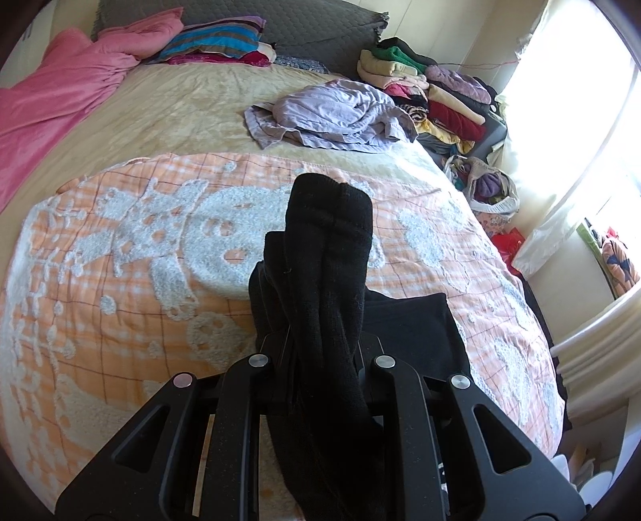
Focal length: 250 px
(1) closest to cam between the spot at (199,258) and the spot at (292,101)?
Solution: The spot at (199,258) is nearer the lens.
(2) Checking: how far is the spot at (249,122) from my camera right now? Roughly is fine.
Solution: It's about 53cm away.
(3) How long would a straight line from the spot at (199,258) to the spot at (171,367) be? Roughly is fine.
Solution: About 13cm, straight-line.
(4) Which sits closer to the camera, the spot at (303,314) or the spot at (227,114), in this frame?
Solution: Going with the spot at (303,314).
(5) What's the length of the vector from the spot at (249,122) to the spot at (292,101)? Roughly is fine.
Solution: Around 12cm, point to point.
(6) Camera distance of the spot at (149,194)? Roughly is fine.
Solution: 30cm from the camera.
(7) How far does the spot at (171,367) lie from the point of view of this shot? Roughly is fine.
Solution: The camera is 19cm from the spot at (171,367).
